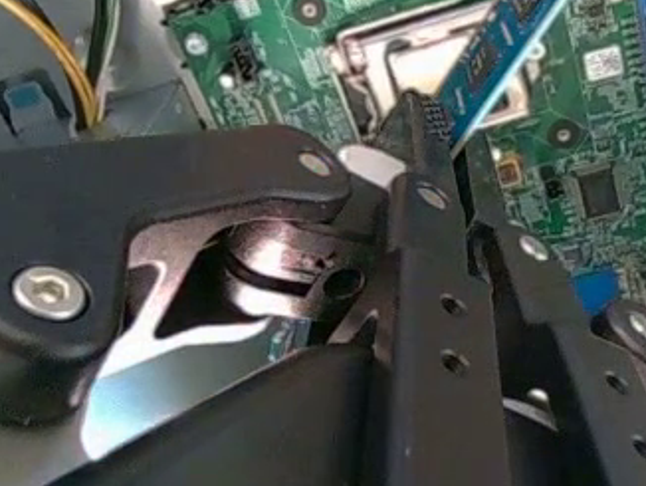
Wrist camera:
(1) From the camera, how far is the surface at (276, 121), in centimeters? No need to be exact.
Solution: 30 cm
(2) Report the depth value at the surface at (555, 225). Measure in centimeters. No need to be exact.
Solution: 32 cm
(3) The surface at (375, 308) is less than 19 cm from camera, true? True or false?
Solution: True
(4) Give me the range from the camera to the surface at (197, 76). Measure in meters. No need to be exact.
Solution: 0.29 m
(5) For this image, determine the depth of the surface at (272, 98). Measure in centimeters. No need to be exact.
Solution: 30 cm
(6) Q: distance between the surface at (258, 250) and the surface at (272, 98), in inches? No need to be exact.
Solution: 8 in
